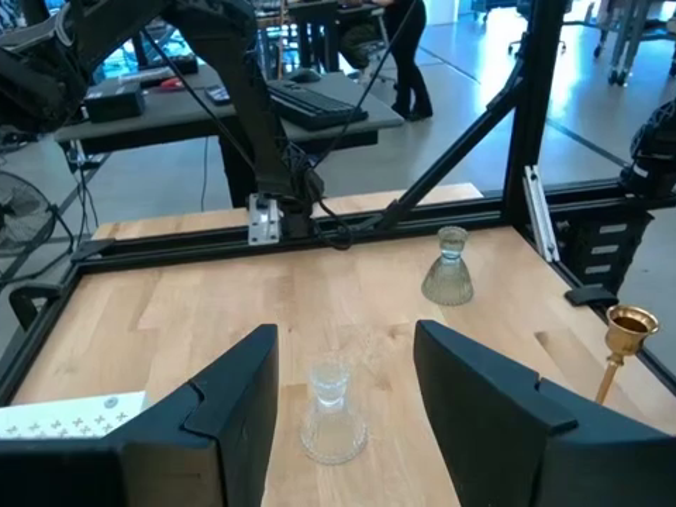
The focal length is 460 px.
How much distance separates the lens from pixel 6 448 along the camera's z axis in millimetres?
33

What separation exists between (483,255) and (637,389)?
0.278 m

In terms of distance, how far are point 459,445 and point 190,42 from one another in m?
0.513

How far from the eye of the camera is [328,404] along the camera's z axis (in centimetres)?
42.5

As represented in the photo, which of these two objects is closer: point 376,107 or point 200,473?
point 200,473

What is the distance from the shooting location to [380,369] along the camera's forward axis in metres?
0.531

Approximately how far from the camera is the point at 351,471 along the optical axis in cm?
42.6

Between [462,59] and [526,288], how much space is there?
5089 millimetres

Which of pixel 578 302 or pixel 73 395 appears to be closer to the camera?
pixel 73 395

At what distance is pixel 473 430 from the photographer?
3.06 inches

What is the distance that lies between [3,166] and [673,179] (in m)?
4.305

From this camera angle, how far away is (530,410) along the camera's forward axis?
0.065 metres

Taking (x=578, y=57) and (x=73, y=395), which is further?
(x=578, y=57)

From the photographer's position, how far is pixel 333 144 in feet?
3.480

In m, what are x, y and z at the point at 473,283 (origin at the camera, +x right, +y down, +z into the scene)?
(0.191, 0.043, 0.664)

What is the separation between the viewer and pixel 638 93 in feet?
13.295

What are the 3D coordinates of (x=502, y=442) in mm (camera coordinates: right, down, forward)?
(24, 28, 70)

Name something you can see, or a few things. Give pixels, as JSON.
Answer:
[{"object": "clear glass", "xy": [330, 414]}]
